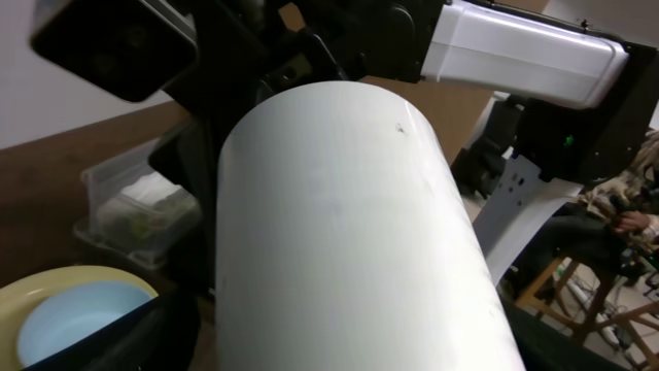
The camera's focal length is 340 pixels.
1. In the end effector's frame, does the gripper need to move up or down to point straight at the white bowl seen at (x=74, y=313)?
down
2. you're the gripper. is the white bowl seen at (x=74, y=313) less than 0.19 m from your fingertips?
no
